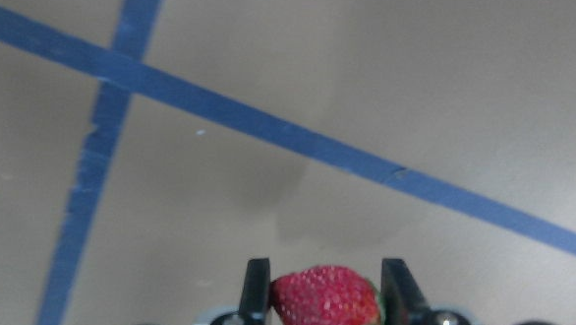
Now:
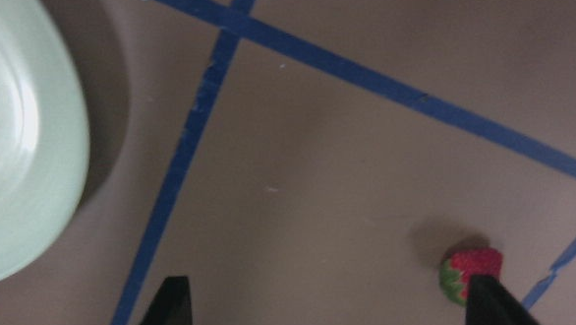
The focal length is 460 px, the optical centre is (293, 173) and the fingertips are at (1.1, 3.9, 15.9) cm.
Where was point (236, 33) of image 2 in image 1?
[125, 87]
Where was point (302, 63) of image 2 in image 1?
[228, 128]
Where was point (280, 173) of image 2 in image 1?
[209, 267]
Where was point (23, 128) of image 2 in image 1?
out of view
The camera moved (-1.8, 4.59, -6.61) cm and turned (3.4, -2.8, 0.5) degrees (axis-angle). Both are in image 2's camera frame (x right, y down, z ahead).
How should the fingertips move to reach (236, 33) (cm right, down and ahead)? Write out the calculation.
Match in image 1: (125, 87)
Lens distortion: small
Corrected for the turn = (125, 87) rotated by (-3.4, 2.8, -0.5) degrees = (151, 117)
Shift in x = 151 - 236 = -85 px
Pixels from centre = 151 - 293 = -142 px
Depth = (focal length * move right - pixels from centre * move ahead) / shift = (460 * (-1.8) - (-142) * (-6.61)) / (-85) = (-828 - 938.62) / (-85) = -1766.62 / (-85) = 20.8 cm
Right of the camera = (x - centre x) * depth / focal length = (236 - 293) * 20.8 / 460 = -2.6 cm
Down from the camera = (y - centre y) * depth / focal length = (33 - 173) * 20.8 / 460 = -6.3 cm
Offset = (right, down, depth) - fingertips = (-2.6, -6.3, 20.8) - (1.1, 3.9, 15.9) = (-3.7, -10.2, 4.9) cm
Between the fingers? no
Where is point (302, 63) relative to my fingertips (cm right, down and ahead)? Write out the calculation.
Match in image 1: (228, 128)
Lens distortion: small
Corrected for the turn = (228, 128) rotated by (-3.4, 2.8, -0.5) degrees = (251, 156)
Shift in y = 156 - 63 = 93 px
Pixels from centre = 156 - 173 = -17 px
Depth = (focal length * move down - pixels from centre * move ahead) / shift = (460 * 4.59 - (-17) * (-6.61)) / 93 = (2111.4 - 112.37) / 93 = 1999.03 / 93 = 21.5 cm
Right of the camera = (x - centre x) * depth / focal length = (302 - 293) * 21.5 / 460 = 0.4 cm
Down from the camera = (y - centre y) * depth / focal length = (63 - 173) * 21.5 / 460 = -5.1 cm
Offset = (right, down, depth) - fingertips = (0.4, -5.1, 21.5) - (1.1, 3.9, 15.9) = (-0.7, -9.0, 5.6) cm
Between the fingers? no
